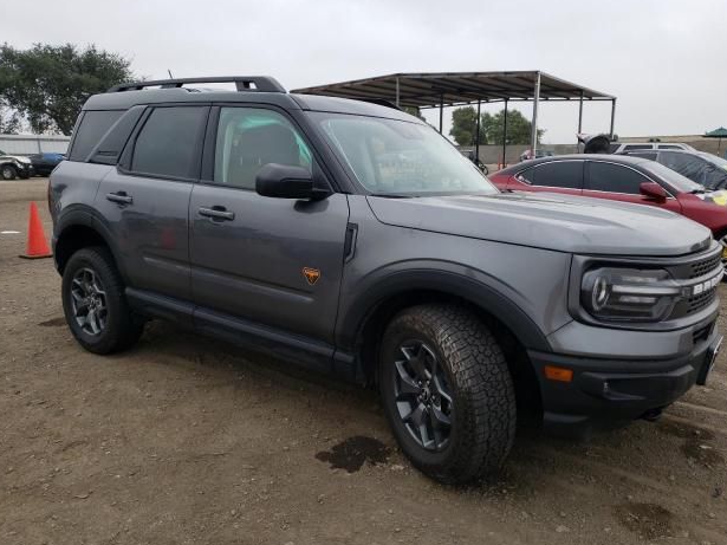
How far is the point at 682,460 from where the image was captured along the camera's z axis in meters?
2.98

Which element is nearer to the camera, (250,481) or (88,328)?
(250,481)

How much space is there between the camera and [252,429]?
3.26 metres

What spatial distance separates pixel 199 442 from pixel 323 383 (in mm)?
1010

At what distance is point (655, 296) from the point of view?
2285 millimetres

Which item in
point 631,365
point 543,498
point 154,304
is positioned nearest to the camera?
point 631,365

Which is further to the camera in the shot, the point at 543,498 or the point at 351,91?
the point at 351,91

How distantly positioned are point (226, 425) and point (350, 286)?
3.82 feet

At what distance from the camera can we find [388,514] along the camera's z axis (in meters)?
2.52

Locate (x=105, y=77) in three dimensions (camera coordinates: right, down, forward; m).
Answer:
(-20.50, -15.51, 46.98)

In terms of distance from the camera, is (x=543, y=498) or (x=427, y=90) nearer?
(x=543, y=498)

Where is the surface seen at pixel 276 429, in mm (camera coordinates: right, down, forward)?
(-487, 875, 3271)

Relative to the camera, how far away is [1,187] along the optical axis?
861 inches

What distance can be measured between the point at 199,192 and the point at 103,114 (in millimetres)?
1473

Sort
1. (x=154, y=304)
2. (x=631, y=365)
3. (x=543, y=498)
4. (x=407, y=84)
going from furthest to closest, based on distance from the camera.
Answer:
(x=407, y=84) → (x=154, y=304) → (x=543, y=498) → (x=631, y=365)

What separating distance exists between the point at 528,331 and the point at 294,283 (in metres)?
1.26

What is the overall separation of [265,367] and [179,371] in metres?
0.59

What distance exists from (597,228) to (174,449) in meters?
2.31

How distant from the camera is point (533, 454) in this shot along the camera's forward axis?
9.95 feet

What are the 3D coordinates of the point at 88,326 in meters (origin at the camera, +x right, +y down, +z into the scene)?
(-2.06, 0.41, 4.41)

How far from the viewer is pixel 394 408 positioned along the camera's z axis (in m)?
2.88

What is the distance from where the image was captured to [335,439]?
10.4ft

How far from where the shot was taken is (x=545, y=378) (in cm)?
232
